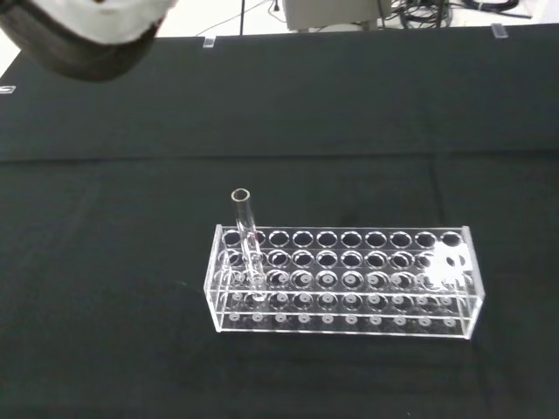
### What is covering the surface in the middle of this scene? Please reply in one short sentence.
The surface is covered with a black cloth that shows some crease lines.

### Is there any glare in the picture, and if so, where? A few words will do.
Yes, a bright glare on the rack's right side.

### Does the spot at (250, 49) or the tube seen at (246, 240) sit farther from the camera?
The spot at (250, 49)

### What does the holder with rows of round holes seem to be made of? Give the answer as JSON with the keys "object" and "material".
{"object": "holder with rows of round holes", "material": "clear plastic"}

